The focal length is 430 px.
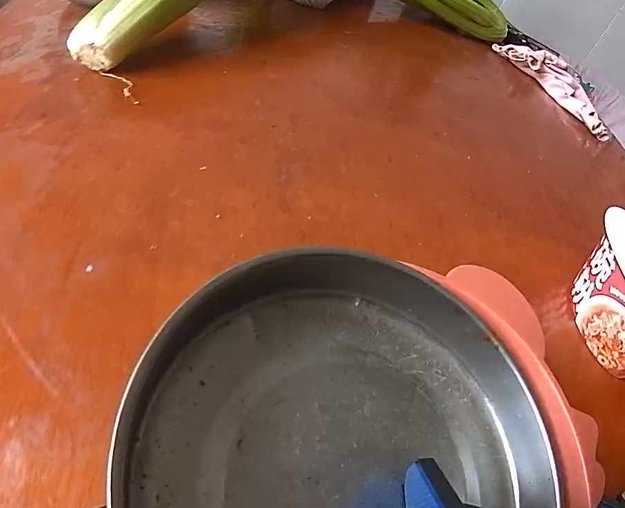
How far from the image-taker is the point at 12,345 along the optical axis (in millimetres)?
124

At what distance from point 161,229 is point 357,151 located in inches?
4.98

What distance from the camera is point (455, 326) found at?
0.432 feet

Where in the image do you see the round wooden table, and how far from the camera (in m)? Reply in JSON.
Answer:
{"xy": [223, 147], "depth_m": 0.218}

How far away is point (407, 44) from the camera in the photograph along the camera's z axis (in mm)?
417

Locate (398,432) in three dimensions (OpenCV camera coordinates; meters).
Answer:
(0.027, 0.053, 0.118)

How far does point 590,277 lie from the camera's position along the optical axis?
0.678ft

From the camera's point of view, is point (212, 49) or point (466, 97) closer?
point (212, 49)

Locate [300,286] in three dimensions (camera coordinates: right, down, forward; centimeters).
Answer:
(-0.4, 1.0, 12.5)

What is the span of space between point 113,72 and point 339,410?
0.257 meters

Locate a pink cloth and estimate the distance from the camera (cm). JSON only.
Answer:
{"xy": [549, 72], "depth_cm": 50.2}

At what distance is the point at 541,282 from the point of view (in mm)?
228

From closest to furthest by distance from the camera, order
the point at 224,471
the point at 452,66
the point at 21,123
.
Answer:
the point at 224,471
the point at 21,123
the point at 452,66

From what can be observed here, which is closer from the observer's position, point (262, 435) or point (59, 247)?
point (262, 435)

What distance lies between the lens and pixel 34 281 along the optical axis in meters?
0.143

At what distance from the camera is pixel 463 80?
39.6cm

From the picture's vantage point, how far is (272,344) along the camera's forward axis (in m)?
0.118

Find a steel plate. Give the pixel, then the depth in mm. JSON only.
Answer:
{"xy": [293, 425], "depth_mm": 109}

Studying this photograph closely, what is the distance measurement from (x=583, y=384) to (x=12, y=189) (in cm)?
30.9

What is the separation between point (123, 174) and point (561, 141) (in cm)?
42.8

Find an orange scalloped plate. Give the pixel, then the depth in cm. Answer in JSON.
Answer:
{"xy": [508, 306], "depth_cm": 14.7}
